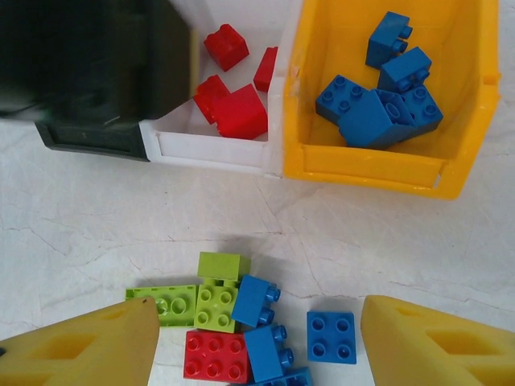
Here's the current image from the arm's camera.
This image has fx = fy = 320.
Are the parallel jaws to the right of the white container at 181,138? -> Yes
Relative position in the image: is the white container at 181,138 right or left of the blue square brick at 331,330? -> Left
To reach the green brick at 175,301, does the blue square brick at 331,330 need to go left or right, judging by the image? -> Left
In the image, to move the white container at 181,138 to the green brick at 175,301, is the direction down or up? -> Down
Which direction in the image, down or up, should the blue square brick at 331,330 be moved toward the white container at 181,138? -> Up
